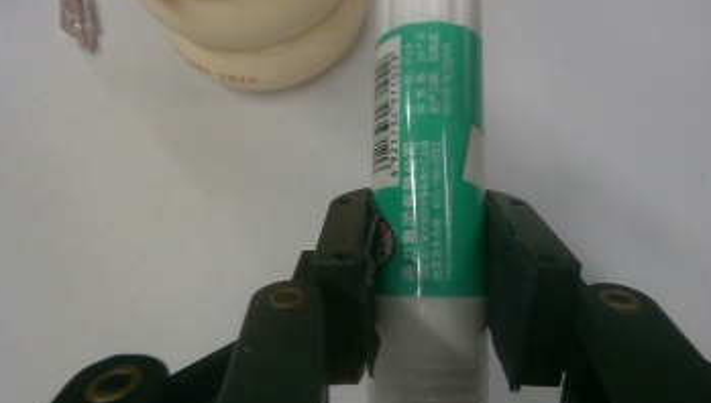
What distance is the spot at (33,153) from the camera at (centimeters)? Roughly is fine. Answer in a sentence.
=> The camera is 24 centimeters from the spot at (33,153).
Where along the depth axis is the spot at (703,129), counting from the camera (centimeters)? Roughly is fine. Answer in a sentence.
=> That's 20 centimeters.
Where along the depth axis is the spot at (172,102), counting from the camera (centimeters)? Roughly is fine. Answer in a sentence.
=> I'd estimate 24 centimeters.
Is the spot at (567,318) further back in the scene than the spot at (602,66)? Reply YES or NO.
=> NO.
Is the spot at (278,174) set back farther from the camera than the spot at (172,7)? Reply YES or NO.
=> YES.
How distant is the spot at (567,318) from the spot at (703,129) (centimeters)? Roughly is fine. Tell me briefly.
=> Estimated: 19 centimeters.
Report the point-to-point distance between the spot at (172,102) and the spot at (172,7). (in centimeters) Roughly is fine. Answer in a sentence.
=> That's roughly 7 centimeters.
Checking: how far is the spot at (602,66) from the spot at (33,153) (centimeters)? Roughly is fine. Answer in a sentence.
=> I'd say 29 centimeters.
